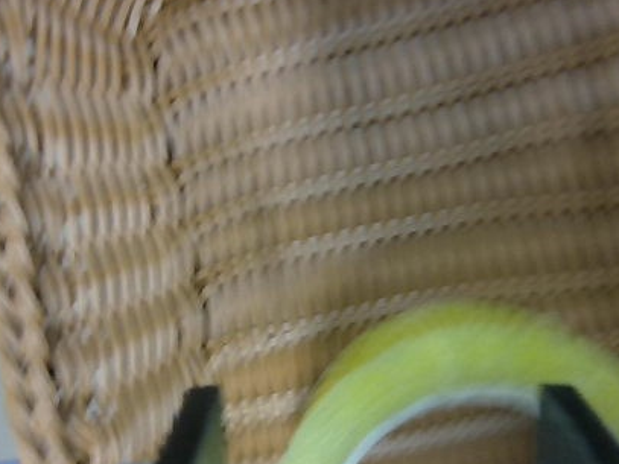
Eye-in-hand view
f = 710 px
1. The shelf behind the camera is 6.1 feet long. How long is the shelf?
6.1 feet
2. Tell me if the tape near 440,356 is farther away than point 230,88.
No.
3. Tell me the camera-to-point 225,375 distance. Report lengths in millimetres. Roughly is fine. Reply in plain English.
Maybe 224 mm.
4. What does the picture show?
A blurry close-up of a tan woven surface with a curved yellow-green object on it, and two dark gripper tips at the bottom edge.
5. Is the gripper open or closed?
It's open.
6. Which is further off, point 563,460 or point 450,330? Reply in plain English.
Looks like point 450,330.
